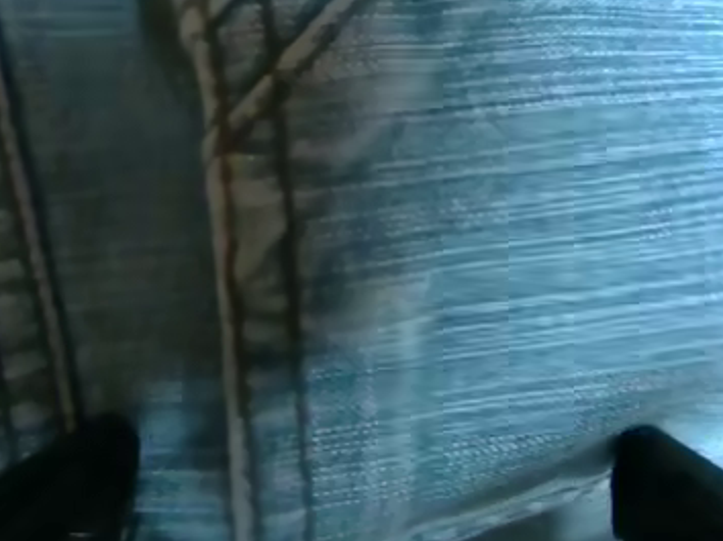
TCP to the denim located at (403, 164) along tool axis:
0.6 in
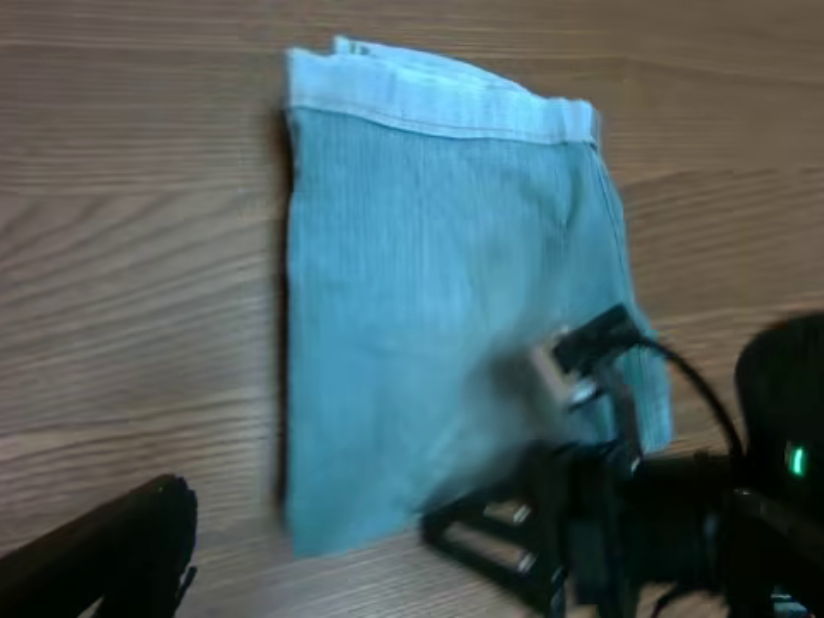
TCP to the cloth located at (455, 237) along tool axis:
11.4 in
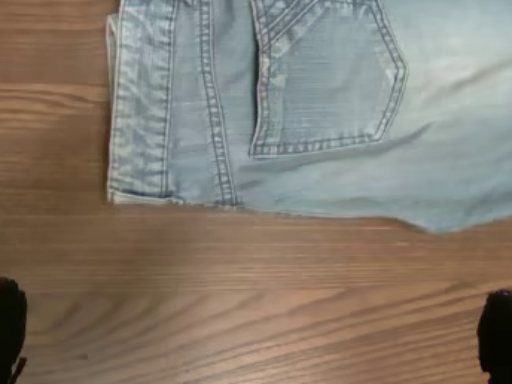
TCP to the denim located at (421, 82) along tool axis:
11.8 in
